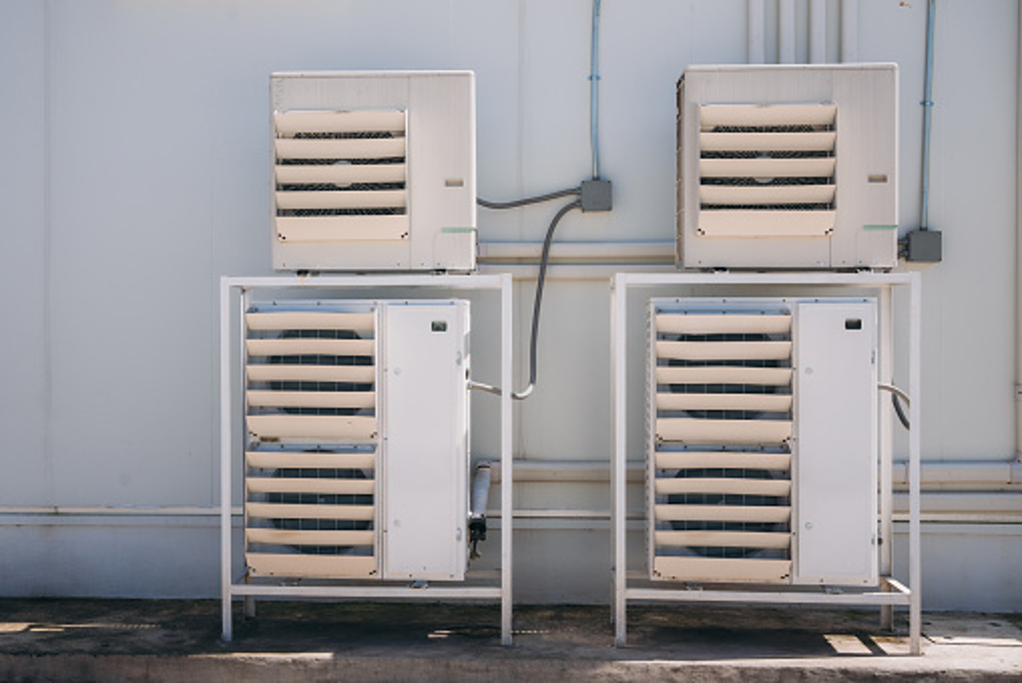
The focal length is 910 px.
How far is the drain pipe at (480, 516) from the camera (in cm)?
357.4
